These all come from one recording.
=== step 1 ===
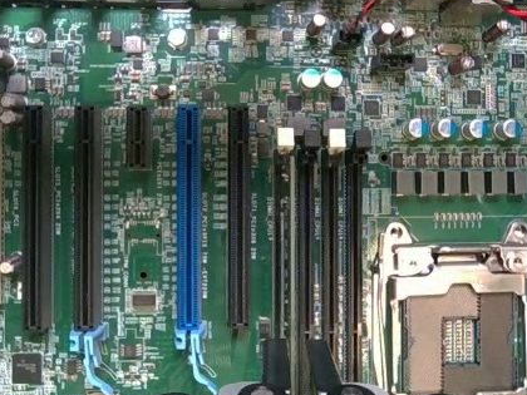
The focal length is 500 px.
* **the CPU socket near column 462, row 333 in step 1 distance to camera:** 21.7 centimeters
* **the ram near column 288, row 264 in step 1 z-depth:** 21.0 centimeters
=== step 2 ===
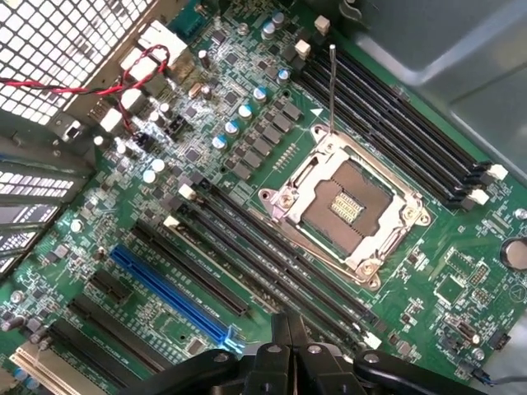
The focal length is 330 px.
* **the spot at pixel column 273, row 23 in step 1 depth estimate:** 20.8 centimeters
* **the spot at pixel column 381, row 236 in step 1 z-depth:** 21.0 centimeters
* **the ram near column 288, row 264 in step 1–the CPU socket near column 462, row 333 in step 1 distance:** 8.2 centimeters
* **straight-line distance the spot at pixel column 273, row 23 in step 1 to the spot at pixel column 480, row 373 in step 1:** 17.6 centimeters
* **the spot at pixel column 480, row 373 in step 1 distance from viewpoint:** 21.7 centimeters
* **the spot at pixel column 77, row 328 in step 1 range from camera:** 19.9 centimeters
